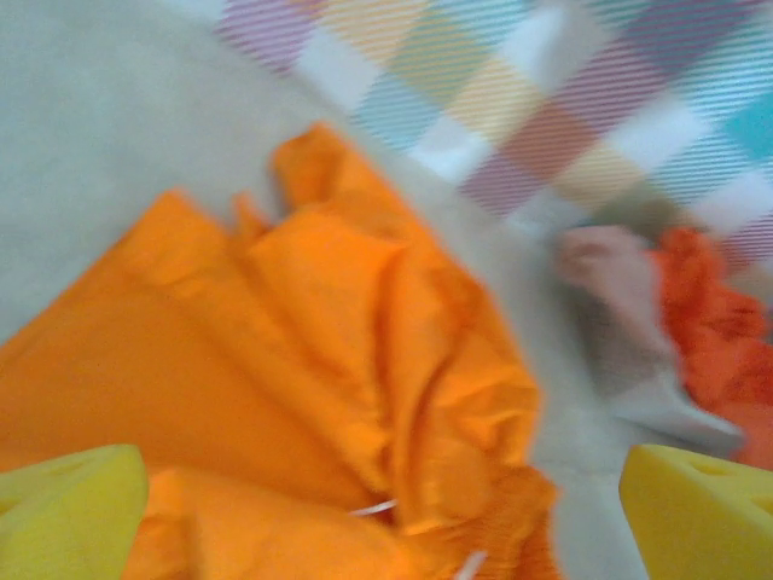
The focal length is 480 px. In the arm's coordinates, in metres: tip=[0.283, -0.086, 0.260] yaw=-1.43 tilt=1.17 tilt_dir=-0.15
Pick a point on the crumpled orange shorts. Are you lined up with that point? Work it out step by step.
Crumpled orange shorts: pixel (326, 364)
Going straight down, the gripper lands at: (132, 575)
Error right in the image ~ 0.087 m
Error up in the image ~ 0.134 m
Image right, in the arm's axes = (cos(yaw), sin(yaw)) = (cos(-1.43), sin(-1.43)) = (0.140, -0.990)
Image up, in the arm's axes = (-sin(yaw), cos(yaw)) = (0.990, 0.140)
Move = error right * image right + error up * image up = 0.087 * (0.140, -0.990) + 0.134 * (0.990, 0.140) = (0.145, -0.067) m
Goal = tip + move = (0.283, -0.086) + (0.145, -0.067) = (0.428, -0.153) m
Length of the move = sqrt(0.145**2 + (-0.067)**2) = 0.160 m
Lined up (within 0.02 m)? 0.160 >= 0.02, so no
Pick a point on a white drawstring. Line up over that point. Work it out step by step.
White drawstring: pixel (376, 508)
Going straight down, the gripper lands at: (132, 575)
Error right in the image ~ 0.144 m
Error up in the image ~ 0.047 m
Image right, in the arm's axes = (cos(yaw), sin(yaw)) = (cos(-1.43), sin(-1.43)) = (0.140, -0.990)
Image up, in the arm's axes = (-sin(yaw), cos(yaw)) = (0.990, 0.140)
Move = error right * image right + error up * image up = 0.144 * (0.140, -0.990) + 0.047 * (0.990, 0.140) = (0.067, -0.136) m
Goal = tip + move = (0.283, -0.086) + (0.067, -0.136) = (0.350, -0.222) m
Length of the move = sqrt(0.067**2 + (-0.136)**2) = 0.152 m
Lined up to begin with (within 0.02 m)? 0.152 >= 0.02, so no
